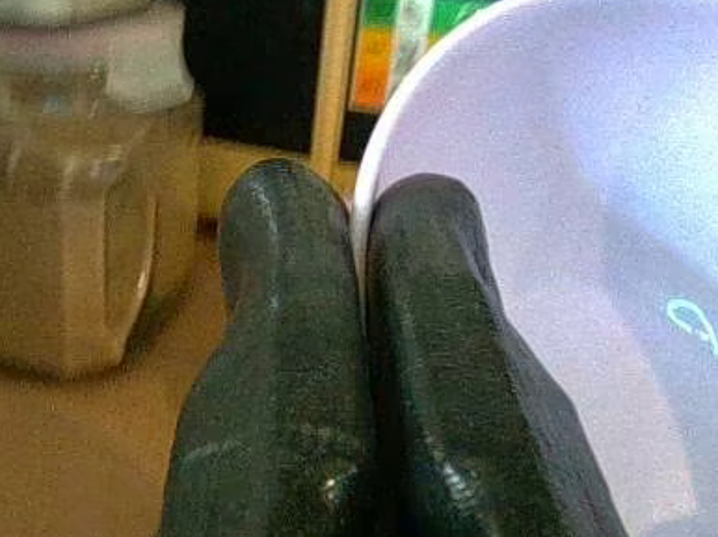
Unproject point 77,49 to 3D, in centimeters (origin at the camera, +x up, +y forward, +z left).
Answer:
(7.7, 25.0, 9.9)

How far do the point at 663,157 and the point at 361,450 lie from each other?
117mm

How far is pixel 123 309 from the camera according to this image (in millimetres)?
302

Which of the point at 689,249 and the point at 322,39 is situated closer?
the point at 689,249

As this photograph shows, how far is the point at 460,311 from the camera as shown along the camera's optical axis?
0.228 feet

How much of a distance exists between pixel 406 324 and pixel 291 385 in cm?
1.4

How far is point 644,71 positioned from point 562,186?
0.087ft

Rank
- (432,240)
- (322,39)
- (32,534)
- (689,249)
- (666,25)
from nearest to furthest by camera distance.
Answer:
(432,240)
(666,25)
(689,249)
(32,534)
(322,39)

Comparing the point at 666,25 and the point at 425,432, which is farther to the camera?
the point at 666,25

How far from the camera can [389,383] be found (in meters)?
0.068

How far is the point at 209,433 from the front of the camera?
0.195 feet

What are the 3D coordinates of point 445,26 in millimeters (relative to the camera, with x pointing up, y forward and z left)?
(115, 350, -41)

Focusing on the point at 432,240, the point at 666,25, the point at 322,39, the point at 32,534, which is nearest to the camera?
the point at 432,240

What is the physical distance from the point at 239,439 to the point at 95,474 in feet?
0.779

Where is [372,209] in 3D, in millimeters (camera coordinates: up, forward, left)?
(8, 100, -2)

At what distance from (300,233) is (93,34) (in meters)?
0.211

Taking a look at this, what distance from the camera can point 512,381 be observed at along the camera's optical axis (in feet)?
0.208

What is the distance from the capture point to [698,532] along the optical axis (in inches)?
5.93

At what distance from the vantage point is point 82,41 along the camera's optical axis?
251 mm

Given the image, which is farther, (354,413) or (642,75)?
(642,75)

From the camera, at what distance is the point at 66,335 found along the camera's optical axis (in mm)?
288

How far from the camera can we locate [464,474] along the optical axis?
58mm
